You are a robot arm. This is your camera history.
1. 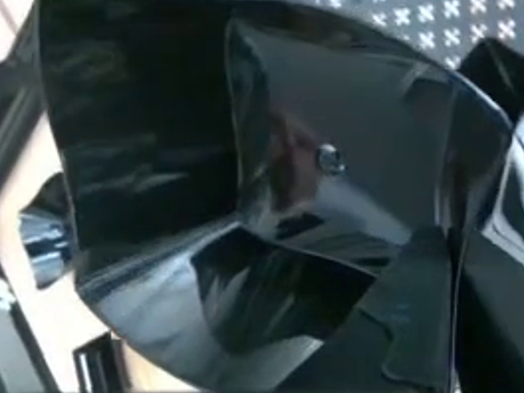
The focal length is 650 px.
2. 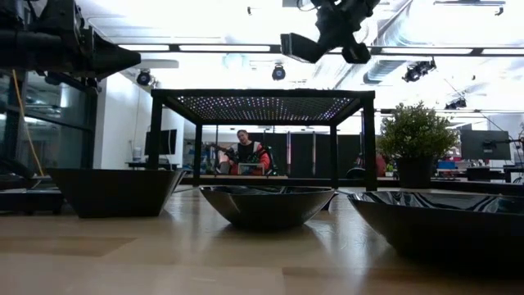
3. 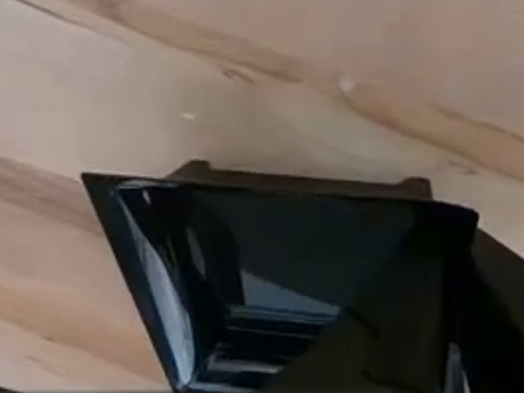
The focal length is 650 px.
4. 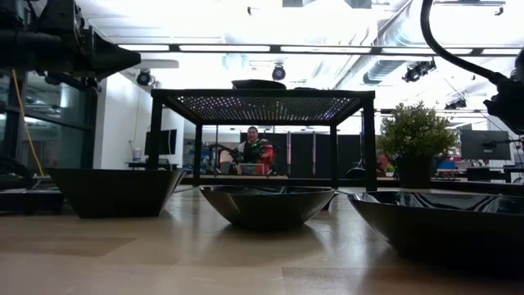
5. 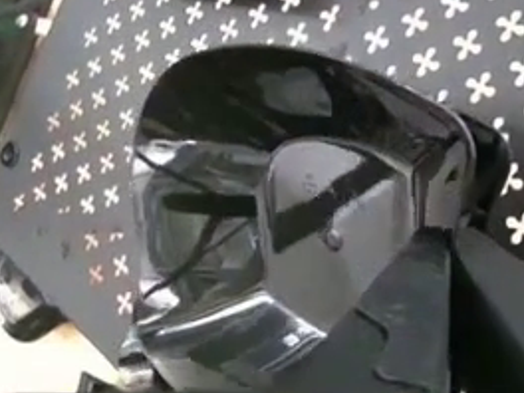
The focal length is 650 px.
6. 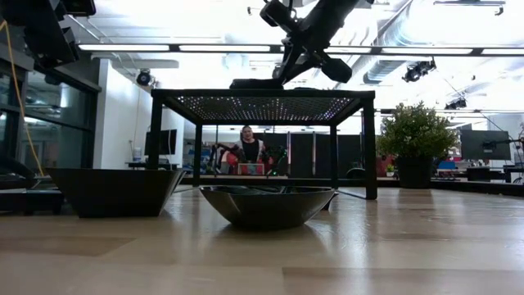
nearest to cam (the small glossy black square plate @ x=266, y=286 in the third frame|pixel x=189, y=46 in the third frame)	pixel x=189, y=46 in the third frame
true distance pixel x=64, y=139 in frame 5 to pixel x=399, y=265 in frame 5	0.17 metres
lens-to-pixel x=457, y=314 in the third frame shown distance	0.09 metres
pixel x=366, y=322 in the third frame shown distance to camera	0.07 metres
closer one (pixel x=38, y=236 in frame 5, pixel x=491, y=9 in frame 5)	pixel x=491, y=9 in frame 5
